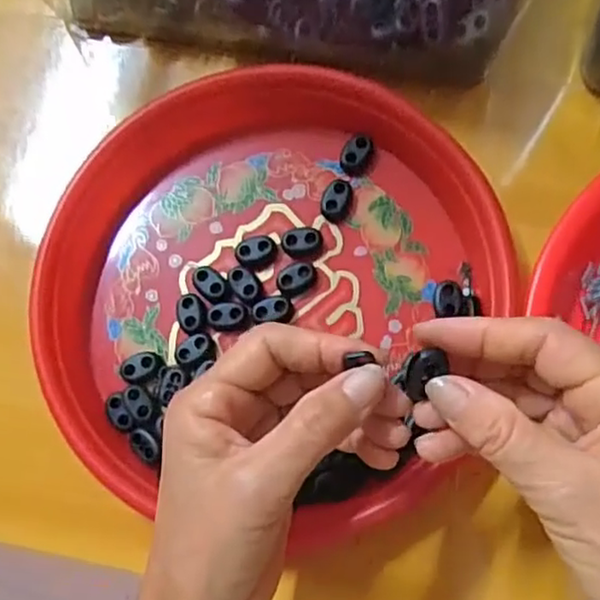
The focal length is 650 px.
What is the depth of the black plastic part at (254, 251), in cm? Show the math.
Opposite edges: (235, 252), (278, 252)
Real span ~ 2.3 cm
Span in pixels = 278 - 235 = 43 px
Depth = focal length * real span / span in pixels = 650 * 2.3 / 43 = 34.8 cm
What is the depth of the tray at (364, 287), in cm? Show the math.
Opposite edges: (27, 302), (524, 302)
Real span ~ 25.7 cm
Span in pixels = 524 - 27 = 497 px
Depth = focal length * real span / span in pixels = 650 * 25.7 / 497 = 33.6 cm
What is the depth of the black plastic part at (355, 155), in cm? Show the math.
Opposite edges: (357, 133), (357, 176)
Real span ~ 2.3 cm
Span in pixels = 176 - 133 = 43 px
Depth = focal length * real span / span in pixels = 650 * 2.3 / 43 = 34.8 cm
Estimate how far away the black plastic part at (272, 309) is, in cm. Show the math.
Opposite edges: (251, 310), (294, 310)
Real span ~ 2.3 cm
Span in pixels = 294 - 251 = 43 px
Depth = focal length * real span / span in pixels = 650 * 2.3 / 43 = 34.8 cm
